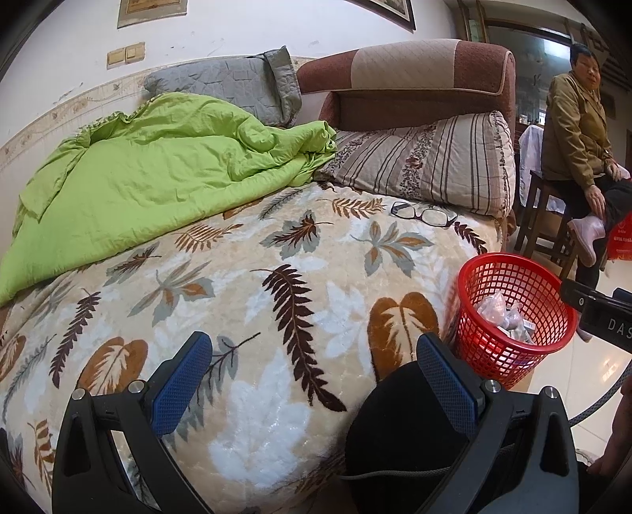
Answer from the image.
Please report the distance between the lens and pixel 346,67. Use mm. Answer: 736 mm
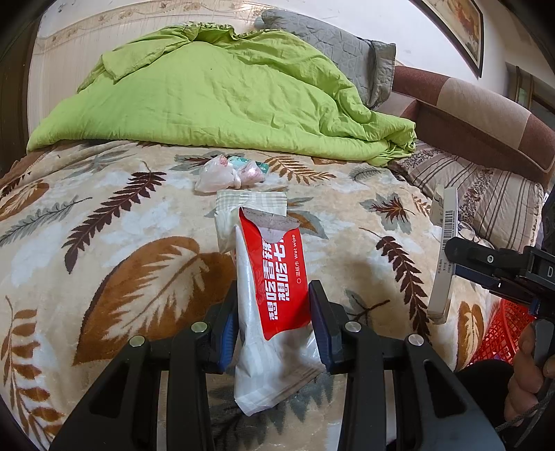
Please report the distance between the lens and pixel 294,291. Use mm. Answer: 107 mm
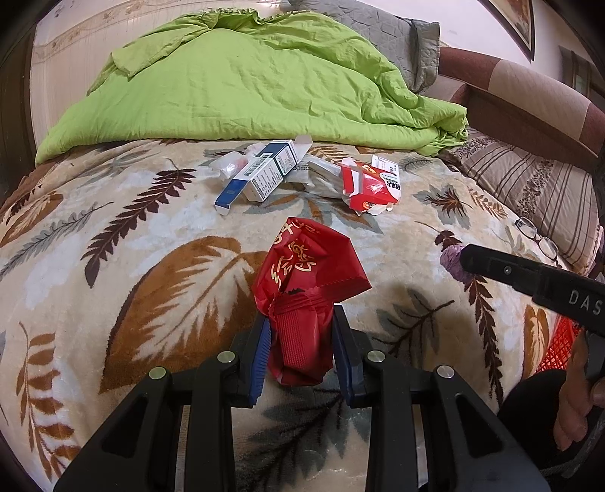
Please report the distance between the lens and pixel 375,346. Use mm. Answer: 143 mm
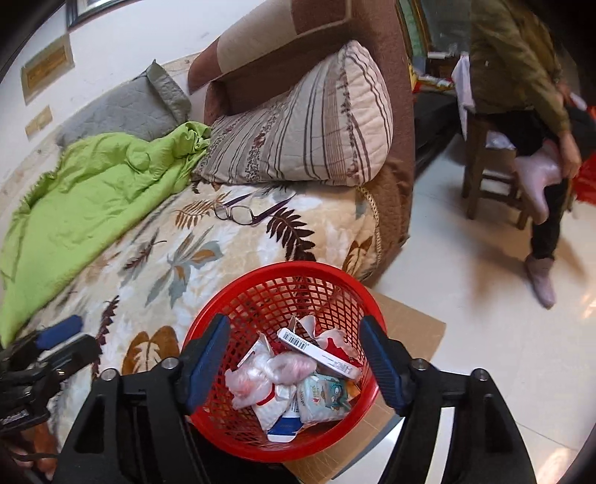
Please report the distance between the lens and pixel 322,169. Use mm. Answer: 352 mm
